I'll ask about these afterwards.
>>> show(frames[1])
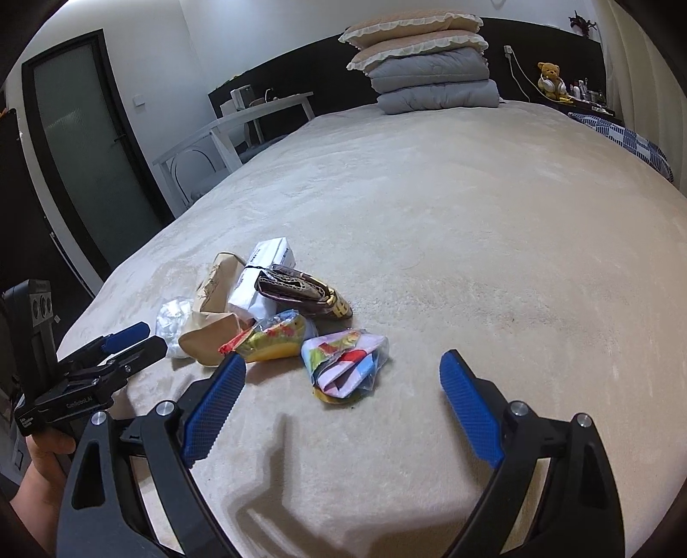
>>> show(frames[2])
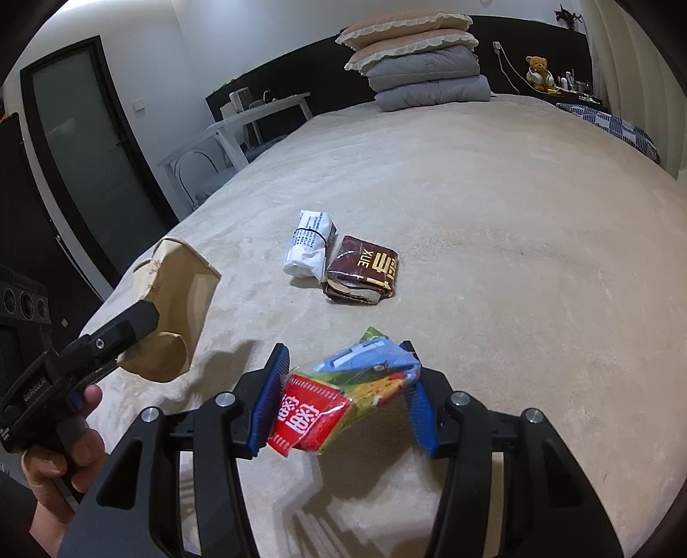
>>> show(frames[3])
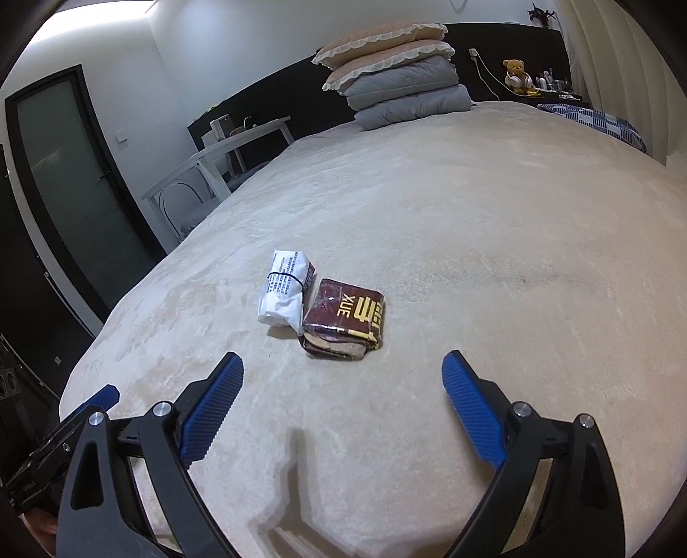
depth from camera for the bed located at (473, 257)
Around 214 millimeters.
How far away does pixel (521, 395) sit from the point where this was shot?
Around 117 millimeters.
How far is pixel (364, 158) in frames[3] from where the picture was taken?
Around 609 millimeters.
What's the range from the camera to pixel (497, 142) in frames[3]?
Around 461 millimeters.
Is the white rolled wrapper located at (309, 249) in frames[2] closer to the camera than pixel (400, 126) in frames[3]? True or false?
True.
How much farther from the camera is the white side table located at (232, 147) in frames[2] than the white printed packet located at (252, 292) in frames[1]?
808 millimeters.
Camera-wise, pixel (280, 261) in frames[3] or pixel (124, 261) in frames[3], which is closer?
Pixel (280, 261) in frames[3].
